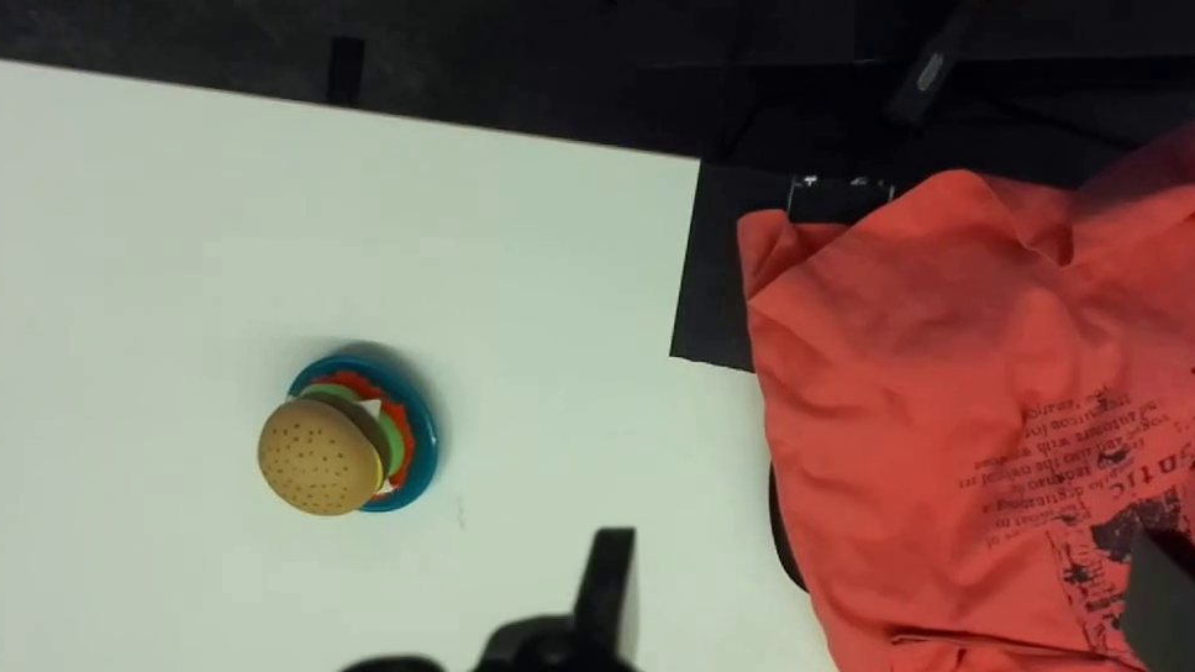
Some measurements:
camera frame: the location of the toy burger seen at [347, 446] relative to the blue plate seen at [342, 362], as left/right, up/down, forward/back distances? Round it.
2 cm to the right / 5 cm down / 4 cm back
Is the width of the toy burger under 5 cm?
no
